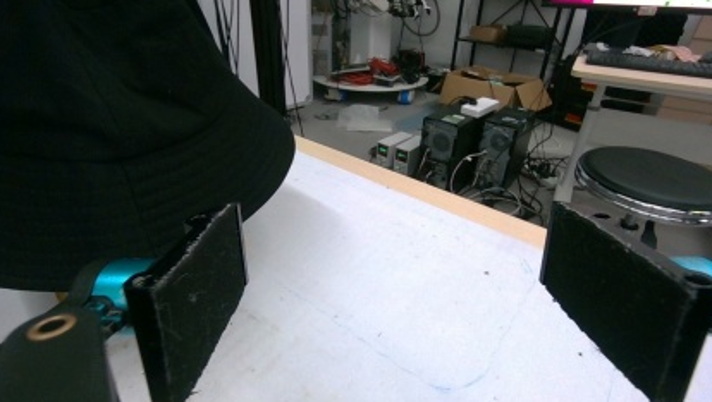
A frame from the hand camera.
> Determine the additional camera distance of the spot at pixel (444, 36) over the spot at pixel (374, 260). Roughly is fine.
about 2.9 meters
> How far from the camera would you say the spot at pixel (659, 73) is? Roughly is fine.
about 1.2 meters
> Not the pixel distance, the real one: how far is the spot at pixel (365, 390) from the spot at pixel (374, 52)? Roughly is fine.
about 3.1 meters
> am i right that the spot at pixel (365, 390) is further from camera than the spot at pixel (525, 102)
no
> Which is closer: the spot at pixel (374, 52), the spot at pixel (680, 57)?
the spot at pixel (680, 57)
